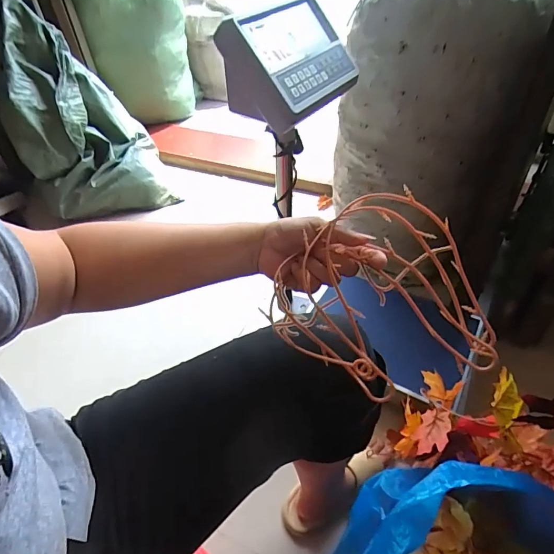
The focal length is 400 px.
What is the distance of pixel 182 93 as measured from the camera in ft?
7.521

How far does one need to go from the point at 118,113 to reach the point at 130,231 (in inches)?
65.95

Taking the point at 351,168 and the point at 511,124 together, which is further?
the point at 351,168

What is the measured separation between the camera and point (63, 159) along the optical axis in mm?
1545

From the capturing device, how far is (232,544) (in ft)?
2.528

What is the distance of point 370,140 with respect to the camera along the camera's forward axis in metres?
1.034

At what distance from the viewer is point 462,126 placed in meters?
0.910

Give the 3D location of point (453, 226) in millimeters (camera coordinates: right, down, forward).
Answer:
(462, -131, 1067)

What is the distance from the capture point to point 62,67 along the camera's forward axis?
1.523 m

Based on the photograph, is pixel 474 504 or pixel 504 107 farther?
pixel 504 107

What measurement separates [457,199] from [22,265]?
3.332 feet

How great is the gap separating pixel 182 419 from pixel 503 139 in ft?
2.857

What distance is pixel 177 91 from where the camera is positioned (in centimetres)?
226.0

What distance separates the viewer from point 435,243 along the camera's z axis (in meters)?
0.420

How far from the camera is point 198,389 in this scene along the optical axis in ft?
1.619

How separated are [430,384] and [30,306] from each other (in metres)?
0.667

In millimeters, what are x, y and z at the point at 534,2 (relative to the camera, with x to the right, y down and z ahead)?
(477, -506, 771)

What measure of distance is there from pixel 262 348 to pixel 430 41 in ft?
2.332

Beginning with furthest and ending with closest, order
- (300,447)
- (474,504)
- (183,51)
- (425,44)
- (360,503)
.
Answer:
(183,51) → (425,44) → (474,504) → (360,503) → (300,447)

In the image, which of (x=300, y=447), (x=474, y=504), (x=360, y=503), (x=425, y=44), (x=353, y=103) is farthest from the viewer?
(x=353, y=103)

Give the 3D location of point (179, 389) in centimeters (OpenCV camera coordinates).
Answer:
(-12.2, 14.0, 49.4)

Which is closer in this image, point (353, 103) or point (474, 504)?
point (474, 504)

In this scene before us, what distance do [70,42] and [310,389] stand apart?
1915mm
